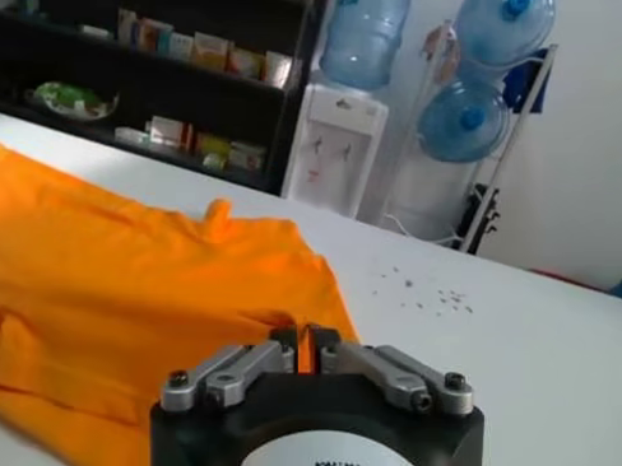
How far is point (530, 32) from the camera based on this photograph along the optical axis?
1.261 m

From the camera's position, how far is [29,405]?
0.749 feet

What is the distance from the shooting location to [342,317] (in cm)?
38.8

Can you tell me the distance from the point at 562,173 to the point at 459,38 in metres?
0.819

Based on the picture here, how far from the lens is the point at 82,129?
68.34 inches

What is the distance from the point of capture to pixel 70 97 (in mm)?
1720

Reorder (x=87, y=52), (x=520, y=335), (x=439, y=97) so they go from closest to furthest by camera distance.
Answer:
(x=520, y=335) → (x=439, y=97) → (x=87, y=52)

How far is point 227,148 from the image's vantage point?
1.847 meters

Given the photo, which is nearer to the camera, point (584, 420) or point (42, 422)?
point (42, 422)

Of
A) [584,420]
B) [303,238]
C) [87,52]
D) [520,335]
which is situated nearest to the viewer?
[584,420]

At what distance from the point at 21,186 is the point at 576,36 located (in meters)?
1.899

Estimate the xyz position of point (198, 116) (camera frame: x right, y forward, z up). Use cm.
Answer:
(-52.2, 188.8, 53.6)

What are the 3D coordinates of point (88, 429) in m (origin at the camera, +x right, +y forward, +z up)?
(-0.127, 0.227, -0.112)

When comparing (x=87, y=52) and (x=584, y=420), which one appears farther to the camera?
(x=87, y=52)

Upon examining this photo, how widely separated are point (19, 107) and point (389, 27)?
62.72 inches

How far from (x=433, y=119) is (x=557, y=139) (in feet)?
2.189

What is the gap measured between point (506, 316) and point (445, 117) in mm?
1082

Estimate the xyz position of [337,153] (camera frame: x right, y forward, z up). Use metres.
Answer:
(0.092, 1.541, 0.291)

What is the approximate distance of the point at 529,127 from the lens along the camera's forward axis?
5.814 feet

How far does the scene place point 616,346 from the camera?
0.486 meters

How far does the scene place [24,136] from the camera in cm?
59.5

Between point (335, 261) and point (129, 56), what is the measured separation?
5.867 feet

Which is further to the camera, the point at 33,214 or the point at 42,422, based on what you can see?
the point at 33,214
